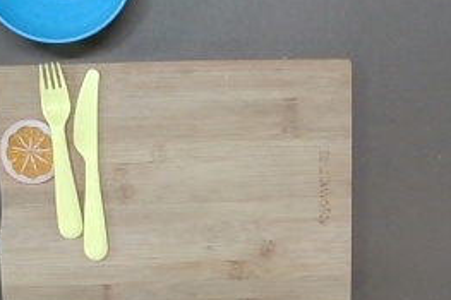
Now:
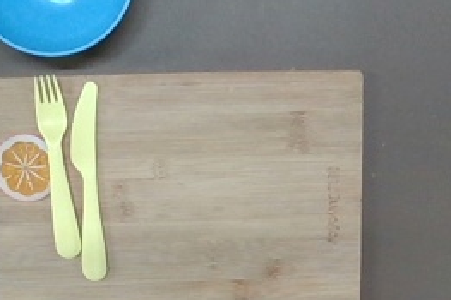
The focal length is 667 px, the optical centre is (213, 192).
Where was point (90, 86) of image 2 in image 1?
[92, 73]
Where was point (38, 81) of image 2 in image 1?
[43, 68]
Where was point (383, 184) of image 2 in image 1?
[372, 168]
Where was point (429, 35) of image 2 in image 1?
[415, 26]
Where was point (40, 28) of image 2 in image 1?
[45, 17]
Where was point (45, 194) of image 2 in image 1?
[49, 177]
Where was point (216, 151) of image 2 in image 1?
[213, 136]
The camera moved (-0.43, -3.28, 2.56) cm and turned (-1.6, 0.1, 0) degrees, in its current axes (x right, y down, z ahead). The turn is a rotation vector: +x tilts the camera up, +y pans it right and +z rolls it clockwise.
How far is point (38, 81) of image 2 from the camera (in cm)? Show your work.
Same point in image 1: (43, 68)
Lens distortion: small
With the camera's turn undone = (43, 68) rotated by (1.6, -0.1, 0) degrees = (41, 49)
Parallax in y = 49 - 81 = -32 px
Pixels from centre = 49 - 192 = -143 px
Depth = (focal length * move down - pixels from centre * move ahead) / parallax = (667 * (-3.28) - (-143) * 2.56) / (-32) = (-2187.76 - (-366.08)) / (-32) = -1821.68 / (-32) = 56.9 cm
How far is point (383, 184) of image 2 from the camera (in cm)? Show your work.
Same point in image 1: (372, 168)
Lens distortion: small
With the camera's turn undone = (372, 168) rotated by (1.6, -0.1, 0) degrees = (371, 149)
Parallax in y = 149 - 184 = -35 px
Pixels from centre = 149 - 192 = -43 px
Depth = (focal length * move down - pixels from centre * move ahead) / parallax = (667 * (-3.28) - (-43) * 2.56) / (-35) = (-2187.76 - (-110.08)) / (-35) = -2077.68 / (-35) = 59.4 cm
